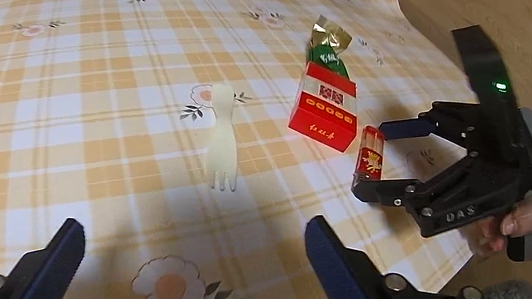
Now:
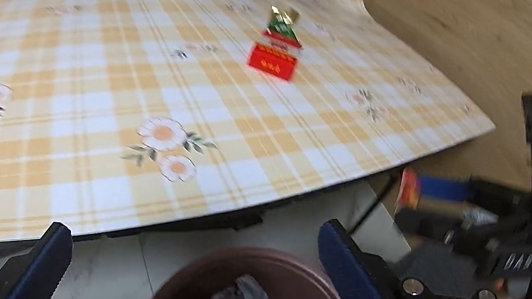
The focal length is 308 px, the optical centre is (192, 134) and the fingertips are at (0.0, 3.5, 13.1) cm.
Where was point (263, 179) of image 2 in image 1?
out of view
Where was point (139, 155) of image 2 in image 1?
out of view
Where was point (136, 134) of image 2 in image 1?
[130, 293]
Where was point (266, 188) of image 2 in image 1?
out of view
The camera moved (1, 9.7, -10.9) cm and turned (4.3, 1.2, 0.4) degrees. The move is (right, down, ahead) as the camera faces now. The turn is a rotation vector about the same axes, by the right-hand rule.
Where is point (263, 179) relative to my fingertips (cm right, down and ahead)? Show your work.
Same point in image 1: out of view, so can't triangulate
Depth by eye ≈ 23.6 cm
Right of the camera ≈ 5.6 cm
Down from the camera ≈ 3.5 cm
Offset = (right, down, depth) - fingertips = (5.6, 3.5, 23.6) - (0.0, 3.5, 13.1) = (5.6, 0.0, 10.5) cm
Between the fingers? no
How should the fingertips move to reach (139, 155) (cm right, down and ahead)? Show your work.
Same point in image 1: out of view, so can't triangulate
Depth by eye ≈ 23.3 cm
Right of the camera = (x - centre x) × depth / focal length = (139 - 192) × 23.3 / 308 = -4.0 cm
Down from the camera = (y - centre y) × depth / focal length = (155 - 134) × 23.3 / 308 = 1.6 cm
Offset = (right, down, depth) - fingertips = (-4.0, 1.6, 23.3) - (0.0, 3.5, 13.1) = (-4.0, -1.9, 10.2) cm
Between the fingers? no
